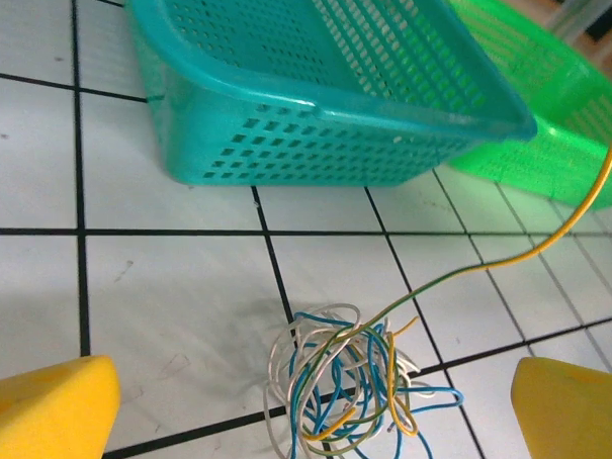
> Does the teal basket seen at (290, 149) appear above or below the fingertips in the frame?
In the frame, the teal basket seen at (290, 149) is above the fingertips.
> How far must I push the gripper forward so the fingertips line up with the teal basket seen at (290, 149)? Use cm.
About 14.1 cm along the axis.
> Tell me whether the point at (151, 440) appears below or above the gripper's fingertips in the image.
In the image, the point at (151, 440) is below the gripper's fingertips.
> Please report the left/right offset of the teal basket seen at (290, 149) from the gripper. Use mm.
I'd say 12 mm to the left.
